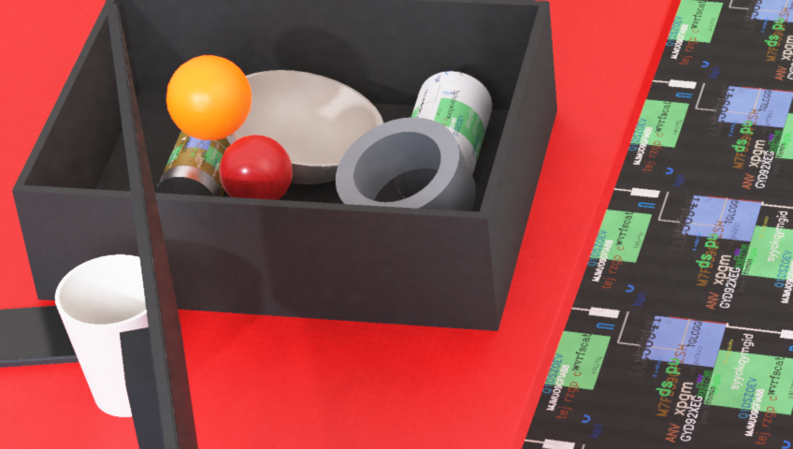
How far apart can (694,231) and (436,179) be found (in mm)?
1224

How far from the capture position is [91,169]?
2.420 metres

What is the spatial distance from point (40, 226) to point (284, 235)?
212mm

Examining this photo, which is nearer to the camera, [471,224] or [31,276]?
[471,224]

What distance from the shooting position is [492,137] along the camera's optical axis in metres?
2.437

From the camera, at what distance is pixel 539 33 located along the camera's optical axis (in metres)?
2.352

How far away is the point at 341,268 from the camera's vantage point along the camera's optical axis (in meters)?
2.232

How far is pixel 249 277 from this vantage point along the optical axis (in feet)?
7.415

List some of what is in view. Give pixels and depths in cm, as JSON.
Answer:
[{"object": "bowl", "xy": [308, 120], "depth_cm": 245.2}]

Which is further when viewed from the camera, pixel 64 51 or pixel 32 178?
pixel 64 51

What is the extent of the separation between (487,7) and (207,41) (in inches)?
10.60

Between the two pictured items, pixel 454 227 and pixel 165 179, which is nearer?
pixel 454 227

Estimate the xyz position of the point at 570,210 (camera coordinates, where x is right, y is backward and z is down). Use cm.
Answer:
(15.0, -235.3, -1.2)

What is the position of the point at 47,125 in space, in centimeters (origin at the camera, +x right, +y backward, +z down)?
(-29.6, -231.7, -8.4)

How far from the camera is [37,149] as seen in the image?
2.293 m

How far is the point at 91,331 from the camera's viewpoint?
6.994 ft

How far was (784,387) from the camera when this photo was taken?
10.420 ft

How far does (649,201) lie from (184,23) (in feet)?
3.671
